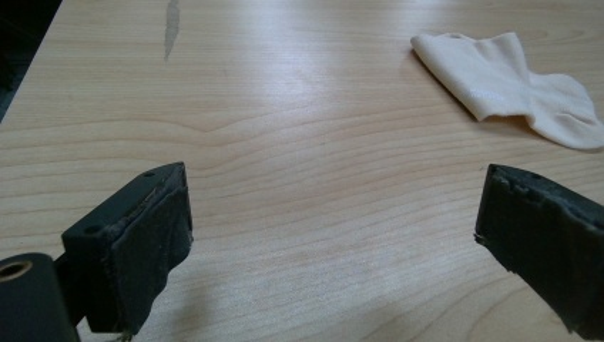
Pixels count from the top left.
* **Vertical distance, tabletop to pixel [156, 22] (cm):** 0.0
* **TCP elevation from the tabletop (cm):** 2.2
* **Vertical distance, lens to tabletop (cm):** 11.3
